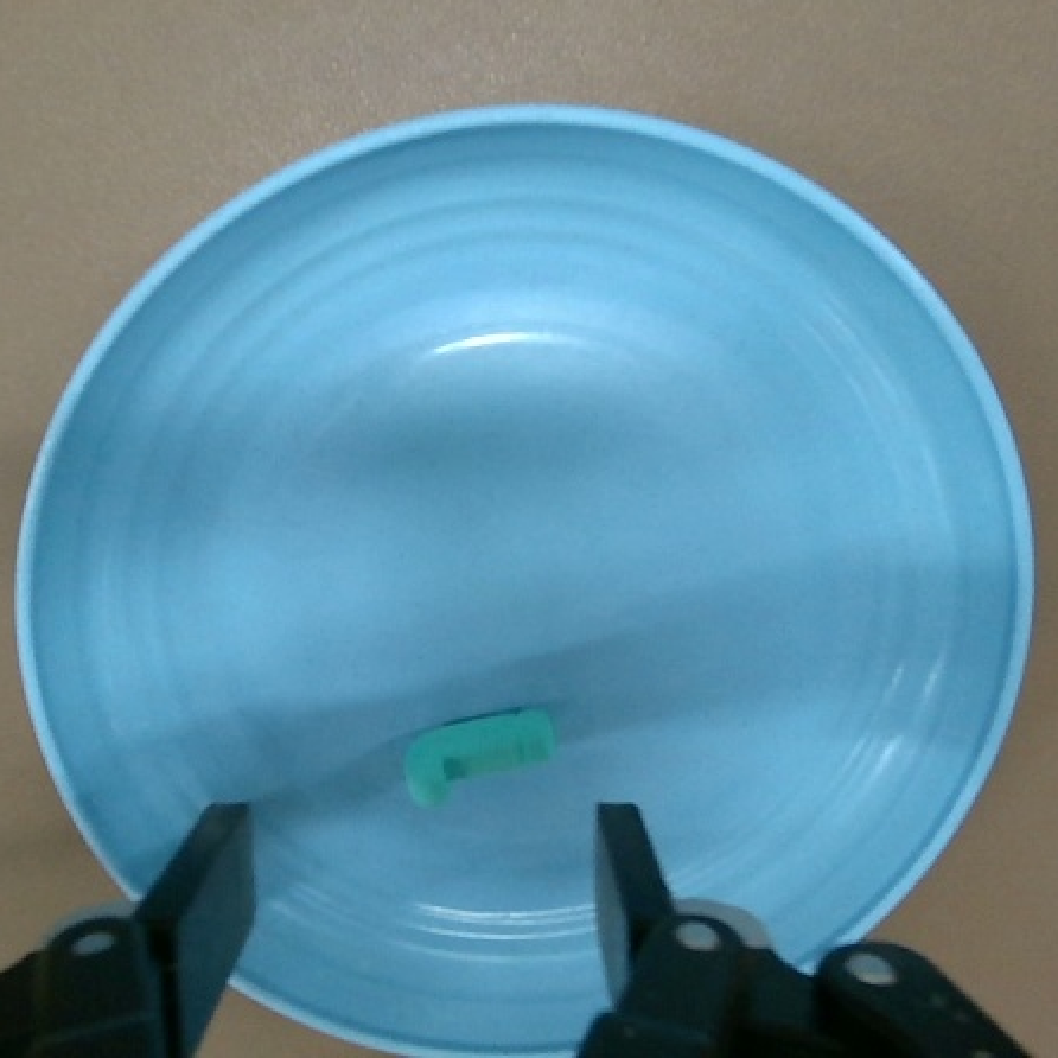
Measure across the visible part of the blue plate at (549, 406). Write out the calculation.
Actual size ≈ 19.1 cm
Edge pixels: (41, 744), (998, 403)
Apparent size = √((998 − 41)² + (744 − 403)²) = 1016 px
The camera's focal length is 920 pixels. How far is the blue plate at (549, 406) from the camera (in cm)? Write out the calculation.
Distance = focal length × actual size ÷ apparent size = 920 × 19.1 ÷ 1016 = 17.3 cm
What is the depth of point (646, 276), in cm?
18.0
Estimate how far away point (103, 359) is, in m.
0.165
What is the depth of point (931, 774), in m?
0.192
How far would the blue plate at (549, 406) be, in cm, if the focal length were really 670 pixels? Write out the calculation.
Distance = focal length × actual size ÷ apparent size = 670 × 19.1 ÷ 1016 = 12.6 cm
